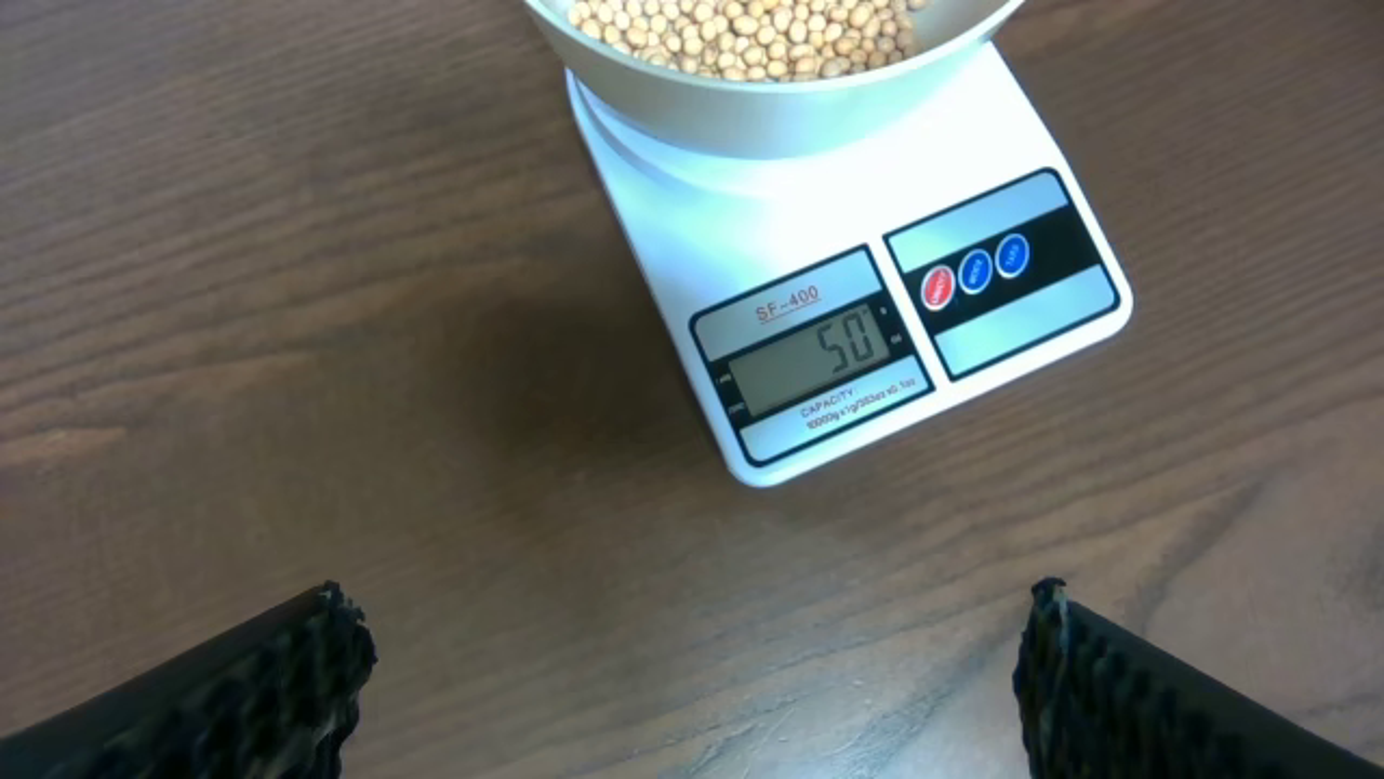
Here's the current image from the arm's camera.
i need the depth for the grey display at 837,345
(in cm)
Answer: 23.4 cm
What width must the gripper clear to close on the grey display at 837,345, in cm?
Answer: 2.0 cm
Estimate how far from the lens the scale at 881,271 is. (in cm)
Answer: 23.8 cm
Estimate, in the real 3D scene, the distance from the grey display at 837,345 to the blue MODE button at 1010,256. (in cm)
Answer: 6.8 cm
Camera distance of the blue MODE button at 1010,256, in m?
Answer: 0.239 m
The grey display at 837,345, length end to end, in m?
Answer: 0.051 m
